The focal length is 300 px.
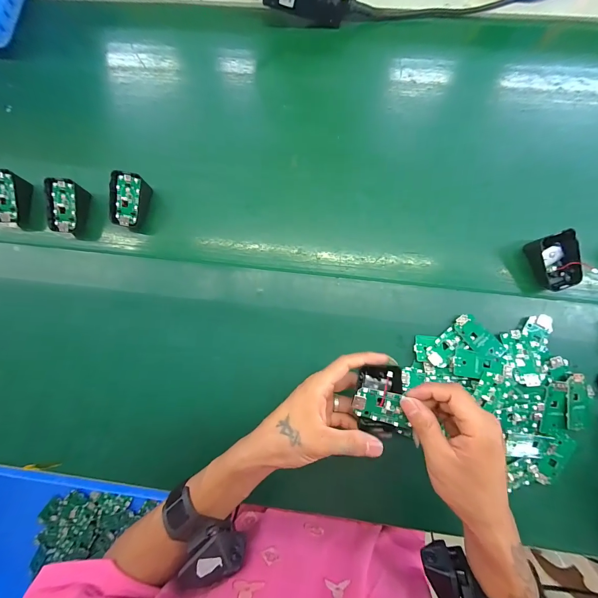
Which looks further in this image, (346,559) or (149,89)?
(149,89)

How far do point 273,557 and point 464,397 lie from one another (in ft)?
0.762

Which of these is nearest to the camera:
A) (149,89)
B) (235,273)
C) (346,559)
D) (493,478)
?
(493,478)

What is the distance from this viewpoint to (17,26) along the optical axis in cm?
48.9

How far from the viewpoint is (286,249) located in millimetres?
412

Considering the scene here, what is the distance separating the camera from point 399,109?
1.557 feet

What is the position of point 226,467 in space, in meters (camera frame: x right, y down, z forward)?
(-0.067, 0.157, 0.282)

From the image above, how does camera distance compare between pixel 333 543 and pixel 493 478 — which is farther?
pixel 333 543

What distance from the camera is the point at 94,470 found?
14.75 inches

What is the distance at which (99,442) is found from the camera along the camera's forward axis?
387 millimetres

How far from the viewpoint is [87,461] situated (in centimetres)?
38.0

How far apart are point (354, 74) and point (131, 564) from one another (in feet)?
2.213

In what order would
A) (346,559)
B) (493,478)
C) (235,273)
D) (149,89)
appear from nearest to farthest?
(493,478)
(346,559)
(235,273)
(149,89)

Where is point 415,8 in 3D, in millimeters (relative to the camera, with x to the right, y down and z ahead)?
(169, -420, 438)

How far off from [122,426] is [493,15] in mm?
769

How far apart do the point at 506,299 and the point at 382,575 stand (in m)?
0.340

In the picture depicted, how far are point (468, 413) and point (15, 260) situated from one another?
0.593 metres

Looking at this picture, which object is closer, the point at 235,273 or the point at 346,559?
the point at 346,559

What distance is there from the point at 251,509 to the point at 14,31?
810 mm

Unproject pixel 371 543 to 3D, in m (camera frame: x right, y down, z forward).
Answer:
(0.078, 0.266, 0.328)

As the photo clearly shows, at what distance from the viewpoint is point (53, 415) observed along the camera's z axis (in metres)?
0.420

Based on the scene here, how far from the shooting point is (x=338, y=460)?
396 millimetres

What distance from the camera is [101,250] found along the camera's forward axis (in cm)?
43.0
